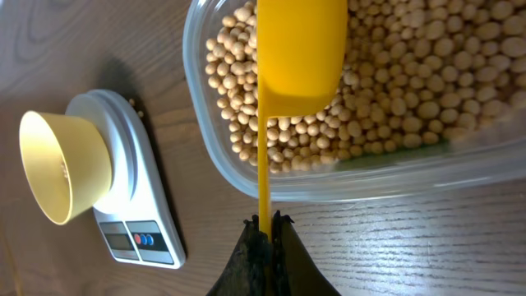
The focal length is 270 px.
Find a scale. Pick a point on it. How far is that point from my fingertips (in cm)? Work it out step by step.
Where the fingertips would meet: pixel (259, 244), depth ≈ 9.5 cm
Scale: pixel (134, 219), depth ≈ 30.8 cm
Forward = object depth - fingertip depth = 30.8 - 9.5 = 21.3 cm
Right of the fingertips ≈ -14.6 cm
Down from the fingertips ≈ 4.9 cm
Straight-line distance = √(forward² + right² + down²) = √(21.3² + (-14.6)² + 4.9²) = 26.3 cm
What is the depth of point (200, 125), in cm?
14.5
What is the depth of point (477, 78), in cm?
10.2
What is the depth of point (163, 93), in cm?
27.4
